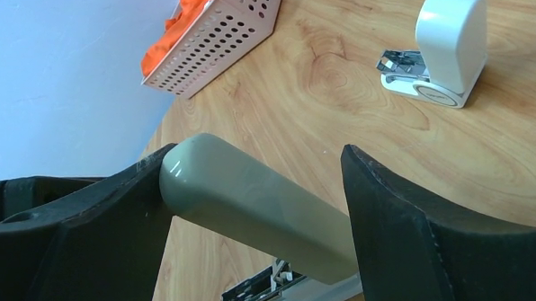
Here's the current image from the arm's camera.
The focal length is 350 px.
[request] How far should the end effector advance along its axis to be level with the pink basket seen at (238, 19)?
A) 26.4 centimetres B) 13.2 centimetres
[reply] A
[request] Along the tool's pointing axis, how far past the tip is the stapler seen at (438, 73)?
A) 1.3 centimetres B) 4.8 centimetres C) 2.4 centimetres D) 9.3 centimetres
[reply] C
[request] How much lateral travel brings the tool tip in line with the pink basket seen at (238, 19)?
A) 3.9 centimetres to the left B) 3.9 centimetres to the right
[reply] A
[request] gripper has to go left to reach the stapler seen at (438, 73)?
A) No B) Yes
[reply] A
